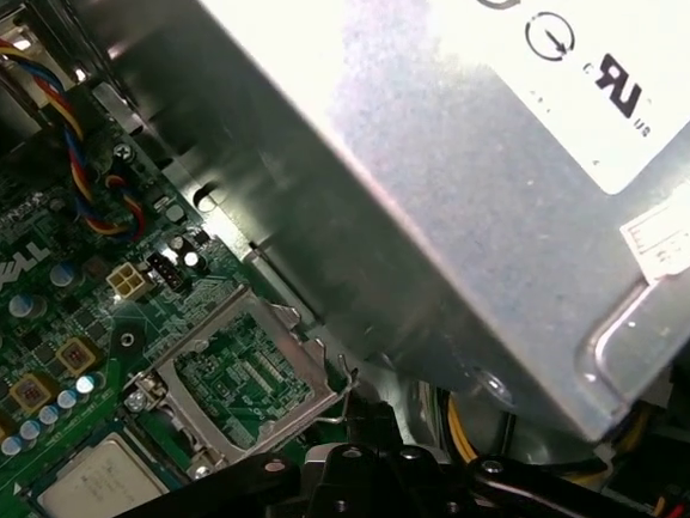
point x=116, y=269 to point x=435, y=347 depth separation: 9.7 centimetres.
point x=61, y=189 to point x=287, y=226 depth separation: 7.6 centimetres.
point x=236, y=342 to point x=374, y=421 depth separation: 3.4 centimetres.
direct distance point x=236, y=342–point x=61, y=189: 8.7 centimetres.
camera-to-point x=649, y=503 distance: 16.7 centimetres.
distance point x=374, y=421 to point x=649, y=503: 11.1 centimetres.
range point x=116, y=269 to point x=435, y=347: 13.4 centimetres.
